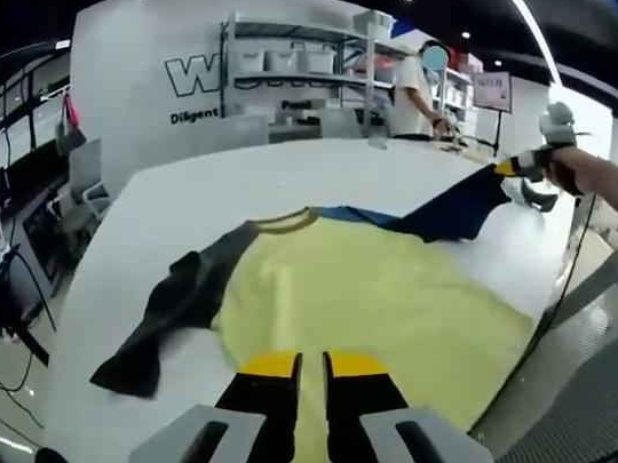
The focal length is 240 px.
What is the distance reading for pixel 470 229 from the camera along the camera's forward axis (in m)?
0.375

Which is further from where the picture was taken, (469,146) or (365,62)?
(365,62)

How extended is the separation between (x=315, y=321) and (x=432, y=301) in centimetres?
15.1

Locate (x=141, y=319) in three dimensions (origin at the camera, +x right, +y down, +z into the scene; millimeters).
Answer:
(-211, 107, 237)

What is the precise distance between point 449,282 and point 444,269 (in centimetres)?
3.1

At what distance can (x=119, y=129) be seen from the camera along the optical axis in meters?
1.766

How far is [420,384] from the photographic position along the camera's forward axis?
0.176 meters

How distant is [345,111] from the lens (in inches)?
89.53

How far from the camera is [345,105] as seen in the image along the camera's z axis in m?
2.917

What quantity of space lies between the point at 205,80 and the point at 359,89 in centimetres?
198.2

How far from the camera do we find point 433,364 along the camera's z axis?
7.63 inches

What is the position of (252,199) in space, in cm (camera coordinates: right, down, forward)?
(-12.8, -7.3, 53.8)

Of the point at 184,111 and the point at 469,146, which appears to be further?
the point at 184,111

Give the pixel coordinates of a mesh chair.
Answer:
(579, 359)

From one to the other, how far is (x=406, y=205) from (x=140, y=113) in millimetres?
2639

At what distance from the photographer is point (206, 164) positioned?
33.93 inches

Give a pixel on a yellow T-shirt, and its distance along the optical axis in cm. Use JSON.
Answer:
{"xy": [373, 313], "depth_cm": 25.8}

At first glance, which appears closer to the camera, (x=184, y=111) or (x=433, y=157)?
(x=433, y=157)

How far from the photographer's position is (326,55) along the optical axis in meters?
1.912

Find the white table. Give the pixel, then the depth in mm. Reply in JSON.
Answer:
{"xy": [280, 175], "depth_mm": 689}
